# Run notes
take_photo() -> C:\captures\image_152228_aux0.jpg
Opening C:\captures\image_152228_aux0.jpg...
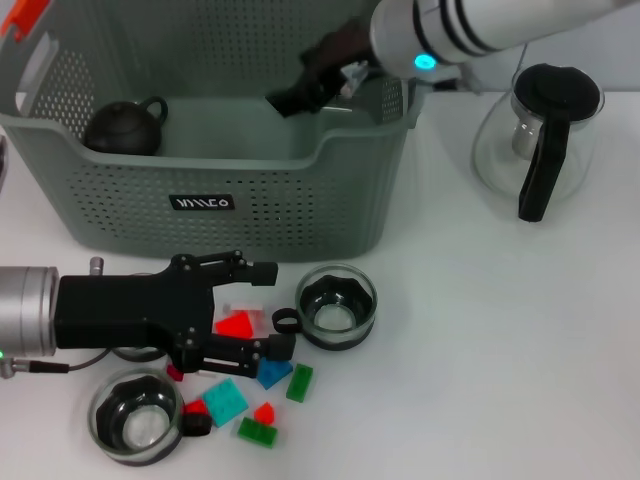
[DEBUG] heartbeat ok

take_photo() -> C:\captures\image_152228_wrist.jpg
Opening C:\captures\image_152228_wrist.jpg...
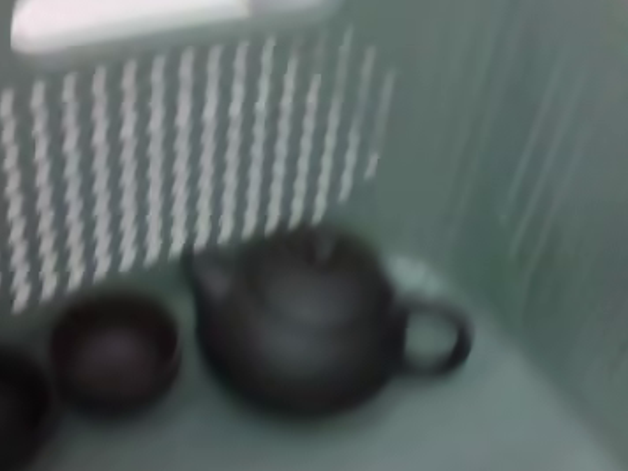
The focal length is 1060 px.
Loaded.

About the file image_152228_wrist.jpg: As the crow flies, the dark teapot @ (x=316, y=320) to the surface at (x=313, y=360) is 1.5 cm.
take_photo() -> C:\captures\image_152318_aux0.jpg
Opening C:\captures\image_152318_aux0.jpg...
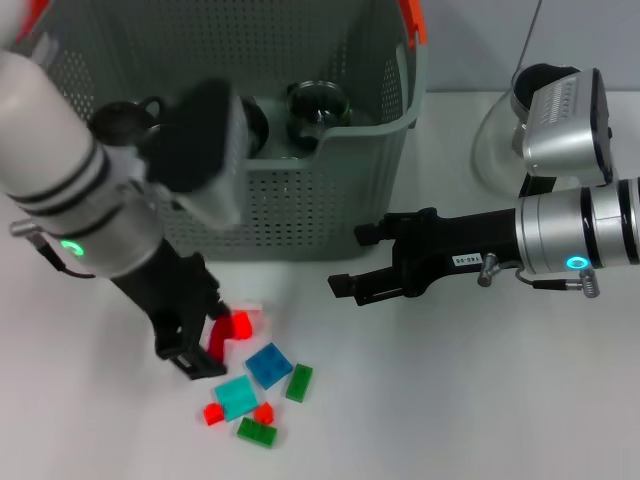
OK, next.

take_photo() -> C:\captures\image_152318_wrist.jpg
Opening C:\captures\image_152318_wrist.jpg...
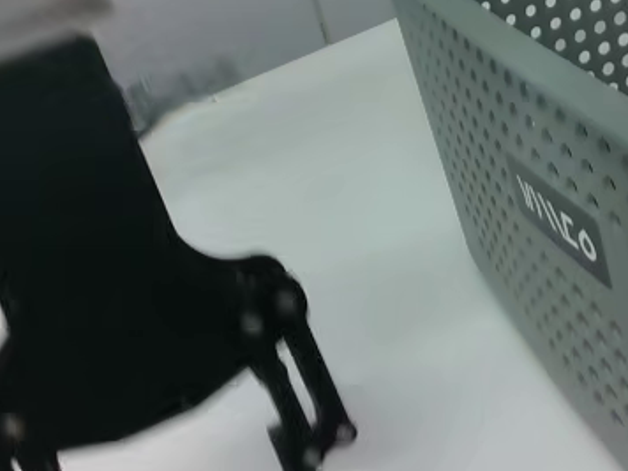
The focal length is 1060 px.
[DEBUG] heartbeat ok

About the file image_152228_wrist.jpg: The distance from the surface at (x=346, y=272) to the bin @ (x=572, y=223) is 8.6 cm.
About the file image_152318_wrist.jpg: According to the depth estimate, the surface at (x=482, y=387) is 39.9 cm from the camera.
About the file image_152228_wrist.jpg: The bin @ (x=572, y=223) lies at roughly 39.2 cm from the camera.
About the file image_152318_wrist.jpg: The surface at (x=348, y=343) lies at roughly 44.6 cm from the camera.
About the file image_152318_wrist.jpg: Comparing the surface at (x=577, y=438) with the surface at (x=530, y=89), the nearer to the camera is the surface at (x=530, y=89).
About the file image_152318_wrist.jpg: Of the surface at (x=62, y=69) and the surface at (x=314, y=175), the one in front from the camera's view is the surface at (x=62, y=69).
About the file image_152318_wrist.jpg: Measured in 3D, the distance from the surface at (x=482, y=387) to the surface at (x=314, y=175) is 20.4 cm.
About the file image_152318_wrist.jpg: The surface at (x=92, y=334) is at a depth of 27.7 cm.
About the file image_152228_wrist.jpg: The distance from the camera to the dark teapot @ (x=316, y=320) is 37.9 cm.
